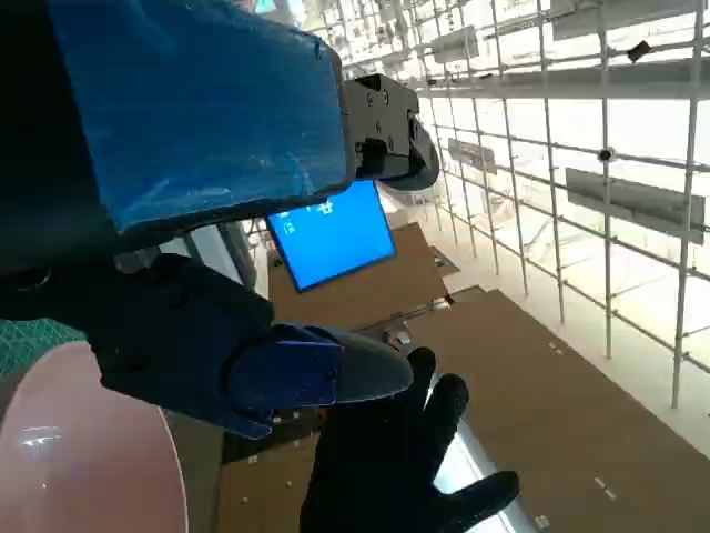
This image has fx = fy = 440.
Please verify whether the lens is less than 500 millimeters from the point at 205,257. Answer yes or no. No.
